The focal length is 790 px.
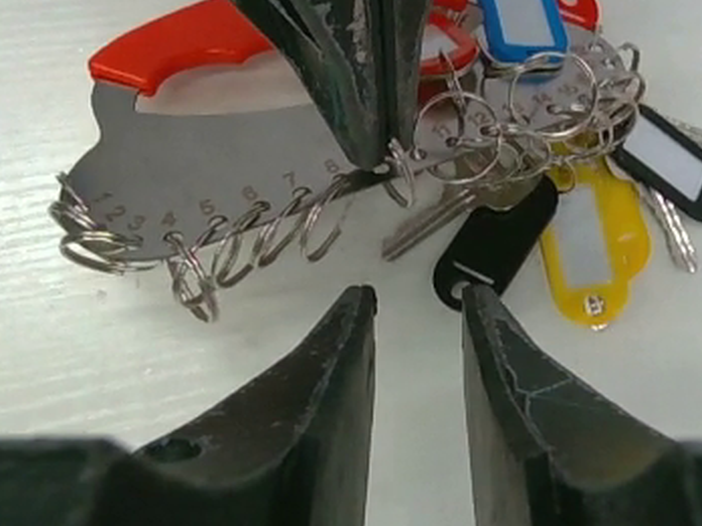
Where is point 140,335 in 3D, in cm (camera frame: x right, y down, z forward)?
(-5.6, 1.9, 21.8)

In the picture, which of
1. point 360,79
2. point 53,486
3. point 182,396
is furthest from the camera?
point 182,396

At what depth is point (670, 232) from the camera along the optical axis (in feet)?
0.761

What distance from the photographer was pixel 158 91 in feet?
0.678

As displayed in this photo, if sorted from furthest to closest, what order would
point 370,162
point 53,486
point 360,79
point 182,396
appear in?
point 182,396 > point 370,162 > point 360,79 > point 53,486

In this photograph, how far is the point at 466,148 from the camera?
0.611 feet

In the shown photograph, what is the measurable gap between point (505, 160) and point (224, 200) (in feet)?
0.228

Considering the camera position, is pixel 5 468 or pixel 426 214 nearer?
pixel 5 468

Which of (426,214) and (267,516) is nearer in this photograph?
(267,516)

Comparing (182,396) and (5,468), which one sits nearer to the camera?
(5,468)

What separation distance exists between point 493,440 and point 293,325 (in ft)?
0.455

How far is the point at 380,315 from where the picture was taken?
8.80 inches

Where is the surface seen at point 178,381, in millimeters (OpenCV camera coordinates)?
(-45, 31, 217)

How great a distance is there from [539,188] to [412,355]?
0.200 feet

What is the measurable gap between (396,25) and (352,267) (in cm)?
9.7

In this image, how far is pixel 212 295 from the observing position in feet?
0.708

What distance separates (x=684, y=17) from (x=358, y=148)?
0.147 m

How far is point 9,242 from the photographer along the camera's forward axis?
0.221 meters

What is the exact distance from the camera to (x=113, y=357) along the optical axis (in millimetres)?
217

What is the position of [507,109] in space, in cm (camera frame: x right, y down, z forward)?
(3.9, -3.8, 19.1)

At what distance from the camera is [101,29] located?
233 millimetres

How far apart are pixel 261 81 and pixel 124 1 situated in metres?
0.052

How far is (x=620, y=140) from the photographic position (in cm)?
21.2
